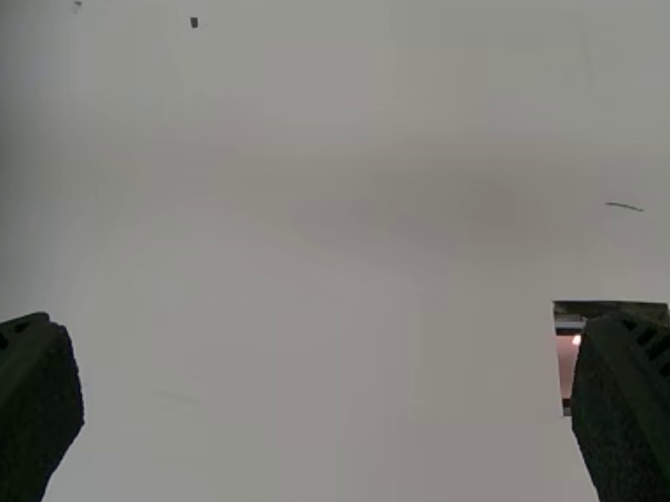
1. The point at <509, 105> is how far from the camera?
387 mm
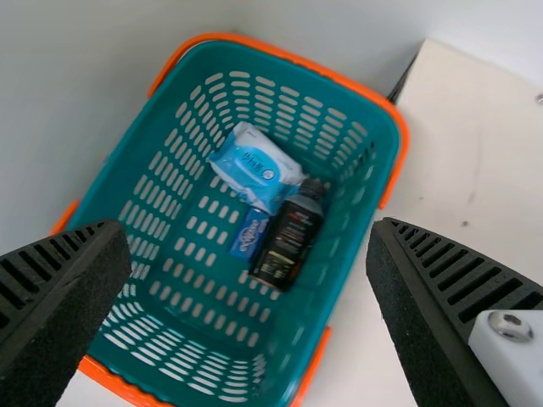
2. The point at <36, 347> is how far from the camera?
67 mm
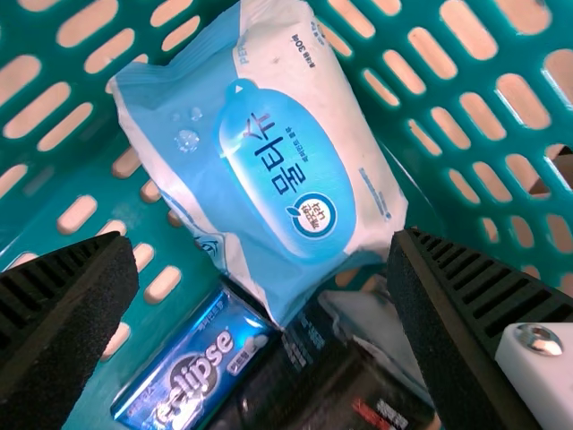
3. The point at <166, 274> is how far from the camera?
179 mm
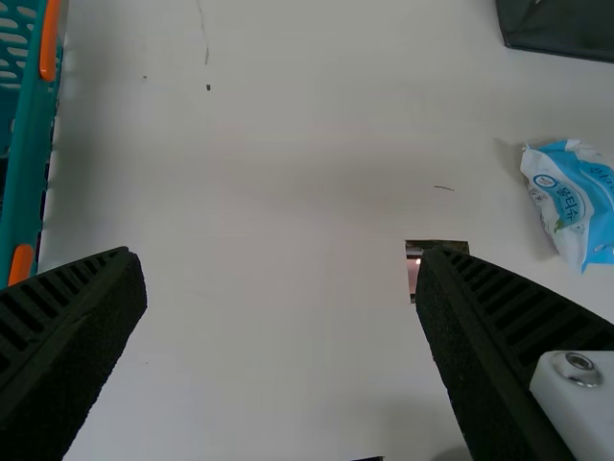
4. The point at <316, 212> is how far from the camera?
351 mm
